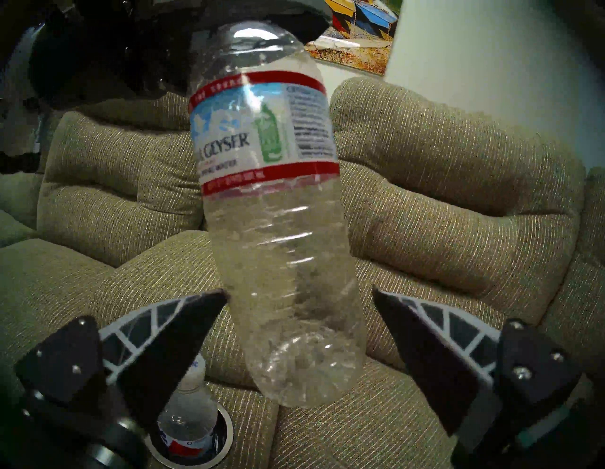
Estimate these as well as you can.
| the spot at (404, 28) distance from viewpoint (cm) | 77.8 |
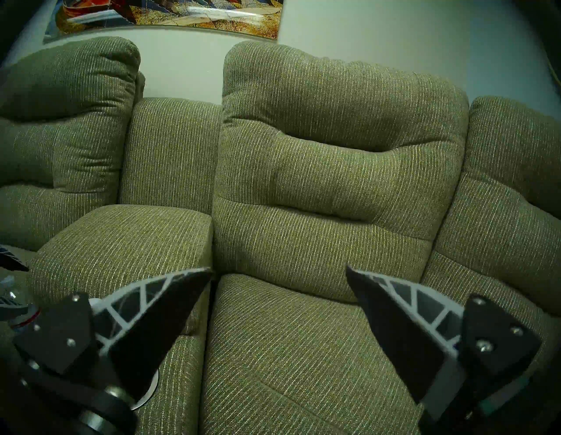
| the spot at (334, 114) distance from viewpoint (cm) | 53.5 |
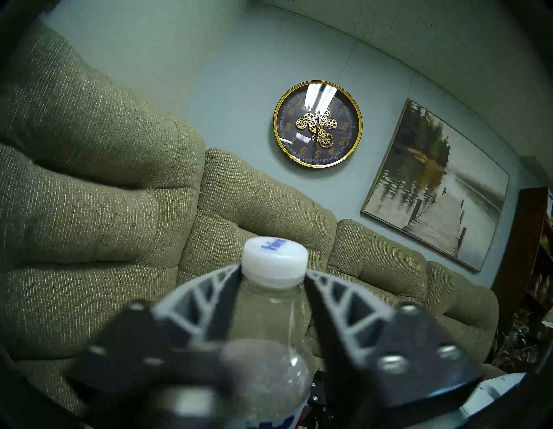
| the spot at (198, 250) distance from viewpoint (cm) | 70.5 |
